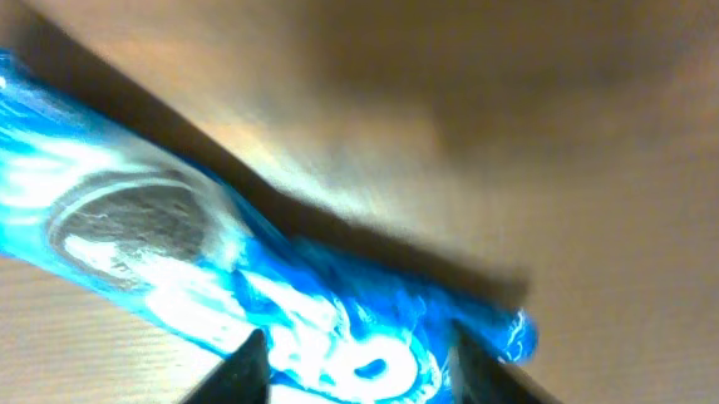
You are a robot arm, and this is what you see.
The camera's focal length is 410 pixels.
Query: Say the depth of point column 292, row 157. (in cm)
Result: 13.2 cm
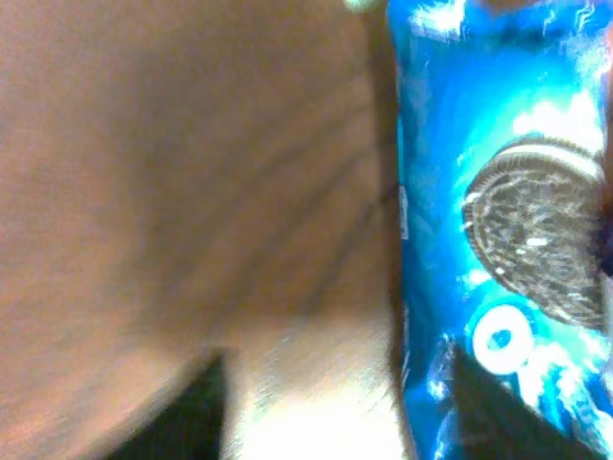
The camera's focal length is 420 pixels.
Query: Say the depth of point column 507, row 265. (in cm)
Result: 10.9 cm
